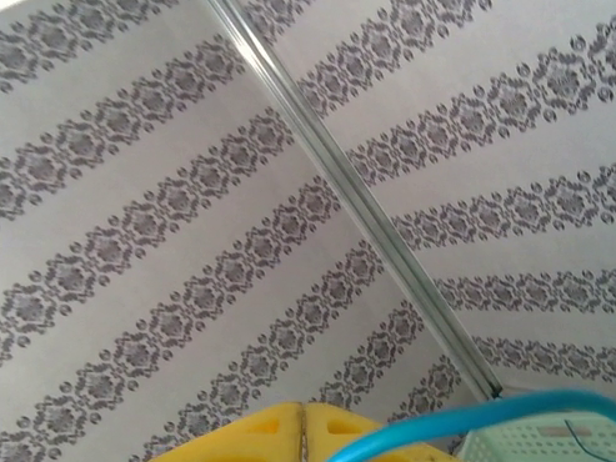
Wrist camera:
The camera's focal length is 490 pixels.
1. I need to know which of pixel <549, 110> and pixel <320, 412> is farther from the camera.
pixel <549, 110>
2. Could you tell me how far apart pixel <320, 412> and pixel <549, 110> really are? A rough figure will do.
52 cm
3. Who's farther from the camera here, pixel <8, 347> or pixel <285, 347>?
pixel <285, 347>
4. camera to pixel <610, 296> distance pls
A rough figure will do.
61 cm
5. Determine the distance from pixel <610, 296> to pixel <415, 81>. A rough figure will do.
36 cm
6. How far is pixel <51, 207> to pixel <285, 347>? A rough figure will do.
39 cm
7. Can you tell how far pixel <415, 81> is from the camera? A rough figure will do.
62 cm
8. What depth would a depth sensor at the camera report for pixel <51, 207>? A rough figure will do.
63 cm
